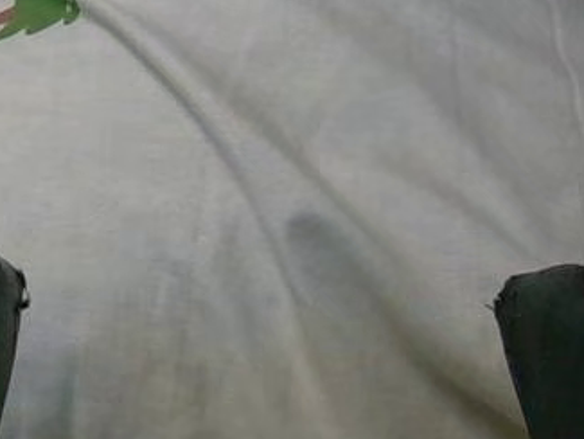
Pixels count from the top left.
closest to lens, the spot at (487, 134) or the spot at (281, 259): spot at (281, 259)
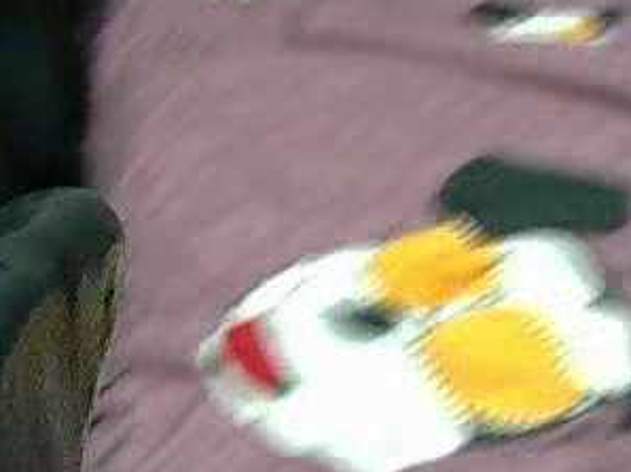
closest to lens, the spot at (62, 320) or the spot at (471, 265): spot at (62, 320)
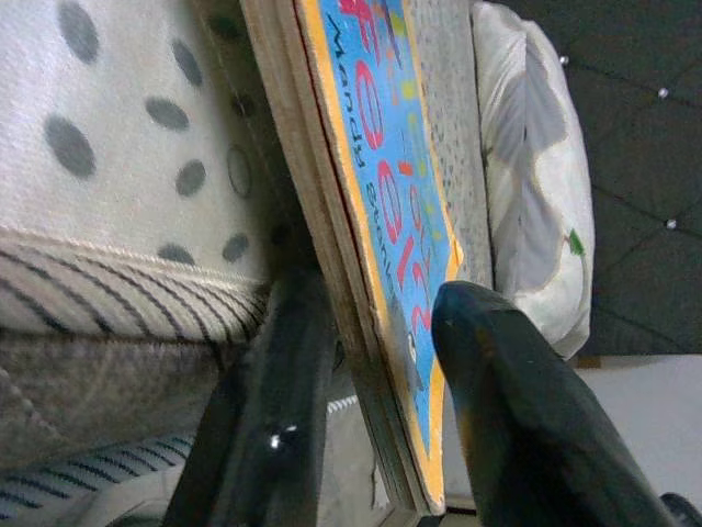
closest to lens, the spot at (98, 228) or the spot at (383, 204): spot at (98, 228)
